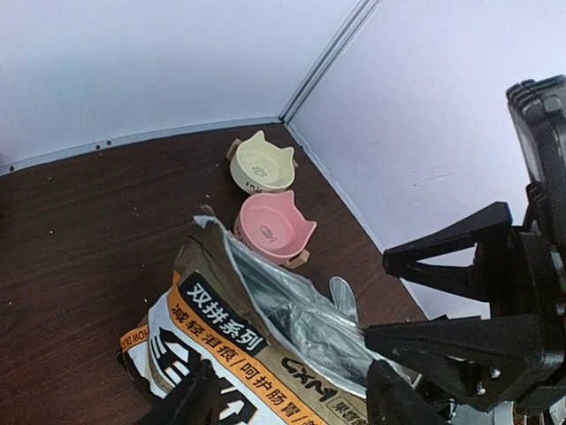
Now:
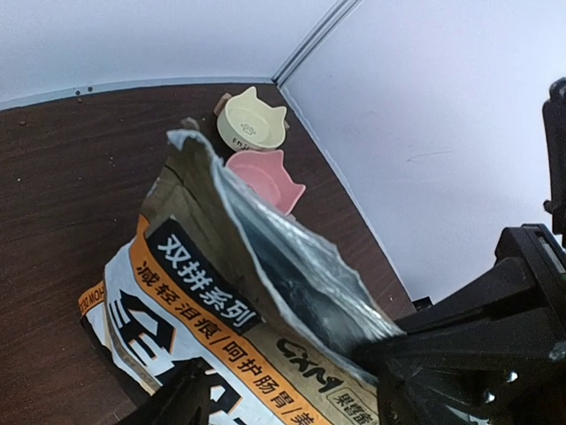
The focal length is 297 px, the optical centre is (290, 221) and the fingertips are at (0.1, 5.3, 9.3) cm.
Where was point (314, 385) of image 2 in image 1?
[315, 395]
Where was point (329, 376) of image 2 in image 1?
[325, 387]
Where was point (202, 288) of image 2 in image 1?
[221, 321]
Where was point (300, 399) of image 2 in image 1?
[305, 409]
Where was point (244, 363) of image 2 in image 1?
[258, 380]
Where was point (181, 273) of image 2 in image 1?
[205, 311]
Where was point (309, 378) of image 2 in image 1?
[310, 389]
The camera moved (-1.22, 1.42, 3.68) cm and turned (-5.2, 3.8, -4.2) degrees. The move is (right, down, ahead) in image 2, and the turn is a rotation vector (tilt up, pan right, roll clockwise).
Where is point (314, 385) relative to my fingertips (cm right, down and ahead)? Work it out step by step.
In image 1: (315, 395)
Lens distortion: large, but it mostly cancels out here
With the camera's turn undone = (315, 395) rotated by (5.2, -3.8, 4.2) degrees = (283, 361)
Parallax in x = 283 − 314 = -31 px
Pixels from centre = 283 − 290 = -7 px
Depth = (focal length × move right − pixels from centre × move ahead) / parallax = (297 × (-1.22) − (-7) × 3.68) / (-31) = (-362.34 − (-25.76)) / (-31) = -336.58 / (-31) = 10.9 cm
Right of the camera ≈ 1.0 cm
Down from the camera ≈ 6.7 cm
From the fingertips = (right, down, depth) − fingertips = (1.0, 6.7, 10.9) − (0.1, 5.3, 9.3) = (0.9, 1.4, 1.6) cm
Between the fingers? no
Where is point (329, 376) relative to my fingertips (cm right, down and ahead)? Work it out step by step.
In image 1: (325, 387)
Lens distortion: large, but it mostly cancels out here
With the camera's turn undone = (325, 387) rotated by (5.2, -3.8, 4.2) degrees = (293, 354)
Parallax in x = 293 − 329 = -36 px
Pixels from centre = 293 − 290 = 3 px
Depth = (focal length × move right − pixels from centre × move ahead) / parallax = (297 × (-1.22) − 3 × 3.68) / (-36) = (-362.34 − 11.04) / (-36) = -373.38 / (-36) = 10.4 cm
Right of the camera ≈ 1.5 cm
Down from the camera ≈ 6.0 cm
From the fingertips = (right, down, depth) − fingertips = (1.5, 6.0, 10.4) − (0.1, 5.3, 9.3) = (1.4, 0.7, 1.1) cm
Between the fingers? maybe
